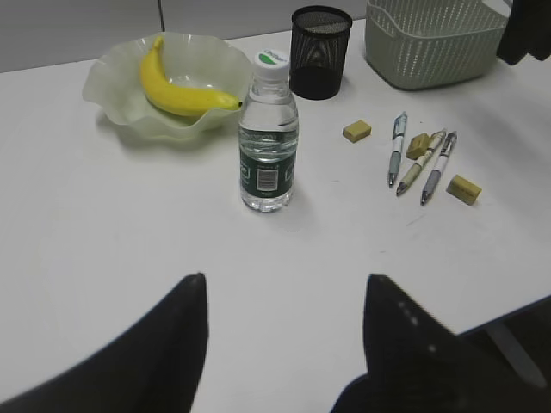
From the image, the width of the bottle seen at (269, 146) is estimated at 5 centimetres.
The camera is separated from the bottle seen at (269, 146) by 38 centimetres.
